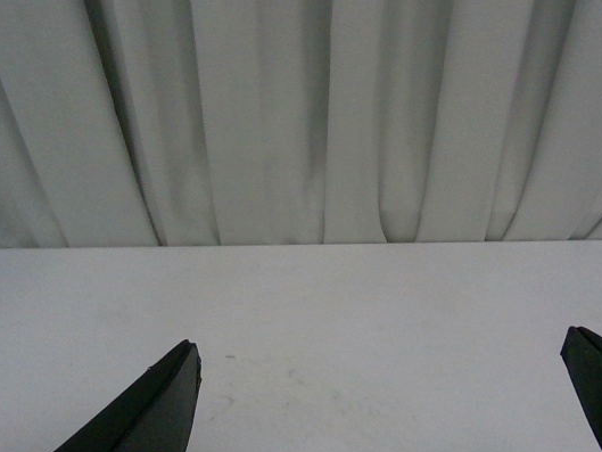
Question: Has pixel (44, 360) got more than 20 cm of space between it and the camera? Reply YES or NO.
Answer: YES.

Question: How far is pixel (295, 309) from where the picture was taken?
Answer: 53.1 cm.

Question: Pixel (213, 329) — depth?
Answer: 50.2 cm.

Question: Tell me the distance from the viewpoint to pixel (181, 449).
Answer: 9.2 cm.

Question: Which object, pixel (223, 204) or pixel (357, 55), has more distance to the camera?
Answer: Pixel (223, 204).

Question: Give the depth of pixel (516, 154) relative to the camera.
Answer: 49.4 cm.

